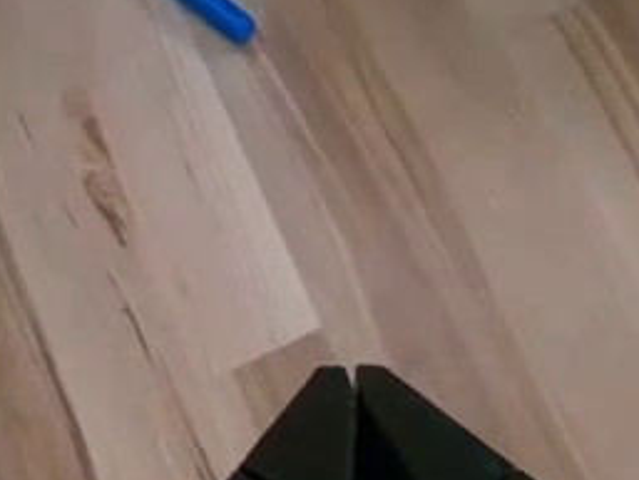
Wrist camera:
### camera to point (597, 429) distance pls
Round it.
Around 22 cm.

### the depth at point (625, 190)? Round it.
Around 24 cm.

### How far from the camera would you say point (220, 336) is? Round it.
I'd say 25 cm.

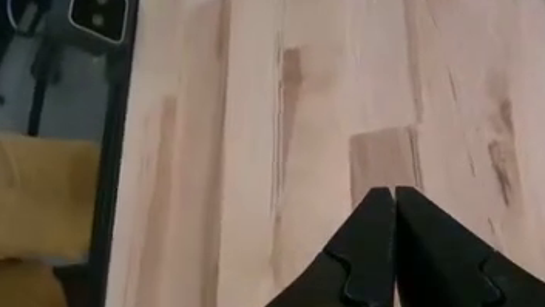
### camera to point (141, 239) distance pls
Round it.
Around 35 cm.

### the depth at point (437, 233)? Round it.
Around 8 cm.

### How far from the camera would you say point (198, 6) is? Round it.
I'd say 37 cm.

